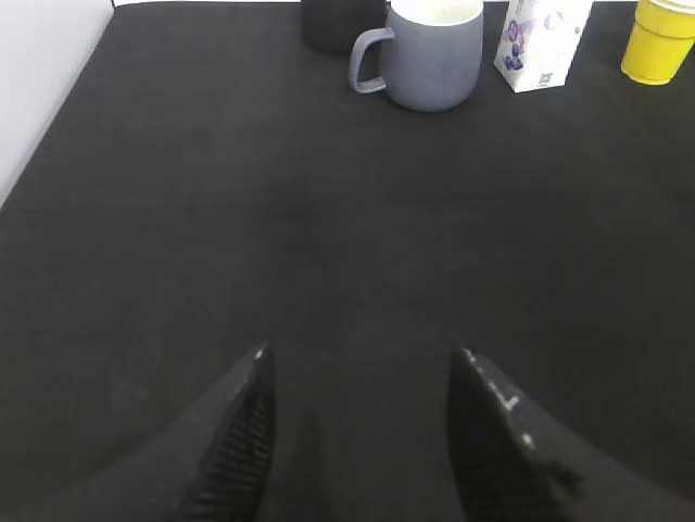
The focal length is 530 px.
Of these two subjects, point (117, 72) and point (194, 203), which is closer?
point (194, 203)

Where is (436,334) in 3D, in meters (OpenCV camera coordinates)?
(0.053, 0.055, 0.324)

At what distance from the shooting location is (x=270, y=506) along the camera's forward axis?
26.1 centimetres

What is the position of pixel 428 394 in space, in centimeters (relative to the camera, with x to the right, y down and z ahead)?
(4.5, 8.4, 29.9)

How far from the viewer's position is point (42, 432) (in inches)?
11.23

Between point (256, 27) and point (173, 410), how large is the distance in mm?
434

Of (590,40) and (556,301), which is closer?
(556,301)

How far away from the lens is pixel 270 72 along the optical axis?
52.1cm

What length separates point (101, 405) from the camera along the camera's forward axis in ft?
0.968

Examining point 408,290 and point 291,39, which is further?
point 291,39

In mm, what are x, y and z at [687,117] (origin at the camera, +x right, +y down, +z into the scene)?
(298, -109, 473)

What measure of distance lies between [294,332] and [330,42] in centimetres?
32.9

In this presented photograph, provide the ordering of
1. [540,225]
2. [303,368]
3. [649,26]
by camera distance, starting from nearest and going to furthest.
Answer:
[303,368], [540,225], [649,26]

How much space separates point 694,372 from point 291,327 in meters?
0.234

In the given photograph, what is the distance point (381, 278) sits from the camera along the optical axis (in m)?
0.352

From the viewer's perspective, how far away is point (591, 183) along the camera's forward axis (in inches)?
16.31

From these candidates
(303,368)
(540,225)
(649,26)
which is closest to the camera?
(303,368)

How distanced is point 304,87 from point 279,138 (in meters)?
0.080

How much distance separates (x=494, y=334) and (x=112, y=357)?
0.227 metres

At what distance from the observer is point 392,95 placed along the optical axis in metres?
0.477

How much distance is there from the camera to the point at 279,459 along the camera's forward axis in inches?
10.81

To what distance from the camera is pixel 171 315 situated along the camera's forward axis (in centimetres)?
33.3

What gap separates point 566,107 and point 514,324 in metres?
0.249
